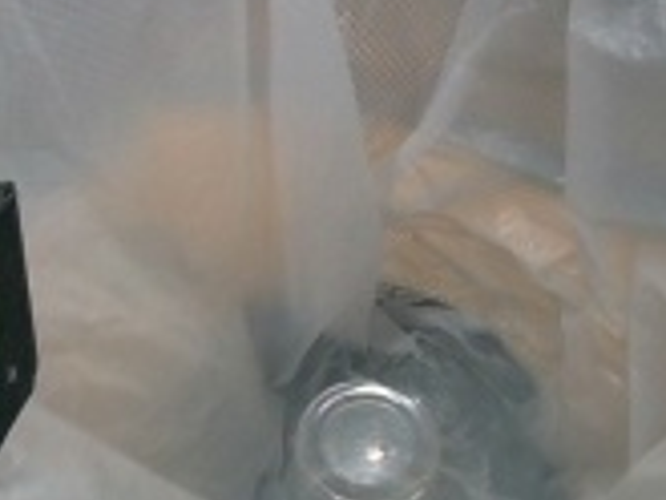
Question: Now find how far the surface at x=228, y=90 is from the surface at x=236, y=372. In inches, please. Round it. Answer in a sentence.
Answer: I'd say 4 inches.

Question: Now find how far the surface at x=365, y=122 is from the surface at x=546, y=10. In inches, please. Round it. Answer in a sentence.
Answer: I'd say 3 inches.

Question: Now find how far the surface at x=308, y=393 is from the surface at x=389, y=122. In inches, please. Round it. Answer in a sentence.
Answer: I'd say 5 inches.

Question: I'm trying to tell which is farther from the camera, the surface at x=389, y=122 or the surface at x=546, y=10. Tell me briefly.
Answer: The surface at x=389, y=122.

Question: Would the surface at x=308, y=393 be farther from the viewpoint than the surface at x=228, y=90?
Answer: yes

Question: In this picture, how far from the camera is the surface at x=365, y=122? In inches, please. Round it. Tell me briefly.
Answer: 12 inches from the camera.

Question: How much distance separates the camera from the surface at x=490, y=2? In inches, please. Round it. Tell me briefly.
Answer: Close to 10 inches.

